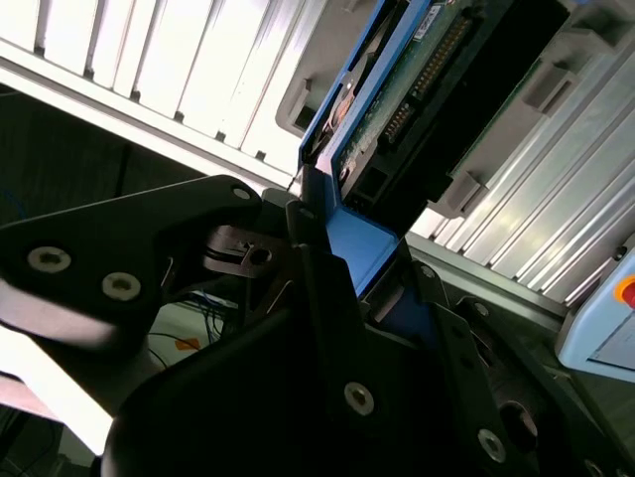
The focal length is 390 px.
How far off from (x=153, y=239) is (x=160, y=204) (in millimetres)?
14

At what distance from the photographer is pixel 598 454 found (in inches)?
3.18

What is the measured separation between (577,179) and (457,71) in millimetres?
358

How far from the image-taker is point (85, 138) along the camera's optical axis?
1191 mm

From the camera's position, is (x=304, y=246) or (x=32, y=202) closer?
(x=304, y=246)

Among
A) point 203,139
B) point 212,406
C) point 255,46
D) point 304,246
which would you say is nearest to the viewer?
point 212,406

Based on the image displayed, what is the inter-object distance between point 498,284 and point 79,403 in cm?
46.4

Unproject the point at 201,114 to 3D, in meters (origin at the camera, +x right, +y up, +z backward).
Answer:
(-0.102, 0.109, -0.350)

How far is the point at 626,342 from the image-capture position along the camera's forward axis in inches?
17.68

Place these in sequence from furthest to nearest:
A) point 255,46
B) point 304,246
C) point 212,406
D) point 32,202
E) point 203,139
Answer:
point 32,202 > point 203,139 > point 255,46 > point 304,246 > point 212,406

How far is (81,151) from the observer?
121.2 centimetres

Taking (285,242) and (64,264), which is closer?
(64,264)

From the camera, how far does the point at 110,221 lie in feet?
0.264

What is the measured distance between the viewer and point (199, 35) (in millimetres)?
316

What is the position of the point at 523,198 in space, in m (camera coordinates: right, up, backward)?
(0.209, 0.039, -0.395)

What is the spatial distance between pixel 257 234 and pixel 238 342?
0.142 feet

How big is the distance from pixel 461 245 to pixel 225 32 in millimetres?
310

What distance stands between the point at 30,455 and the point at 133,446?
2275 mm

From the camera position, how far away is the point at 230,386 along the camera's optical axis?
63 millimetres

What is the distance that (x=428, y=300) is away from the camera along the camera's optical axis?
0.107 meters

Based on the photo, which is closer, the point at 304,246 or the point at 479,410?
the point at 479,410

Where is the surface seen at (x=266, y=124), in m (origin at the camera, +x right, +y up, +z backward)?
(-0.045, 0.101, -0.355)

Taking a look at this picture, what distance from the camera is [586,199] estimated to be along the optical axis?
15.60 inches
